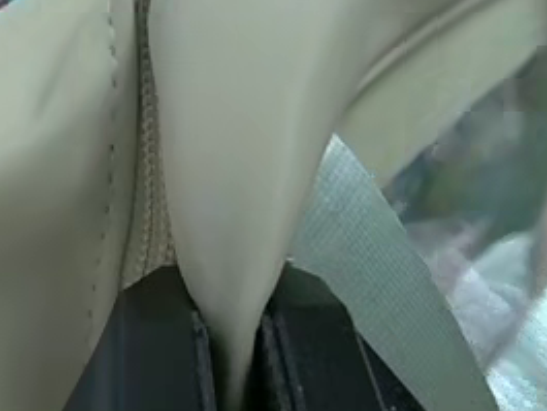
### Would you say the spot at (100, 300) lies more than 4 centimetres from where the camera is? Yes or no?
Yes

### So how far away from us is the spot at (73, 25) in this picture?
10.4 centimetres

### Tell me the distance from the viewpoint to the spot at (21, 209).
9.5 centimetres

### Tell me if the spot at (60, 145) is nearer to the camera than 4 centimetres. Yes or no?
No

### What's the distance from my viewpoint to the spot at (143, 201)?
9.8 centimetres

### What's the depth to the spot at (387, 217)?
11.4 centimetres

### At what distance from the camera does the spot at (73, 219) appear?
9.7 centimetres

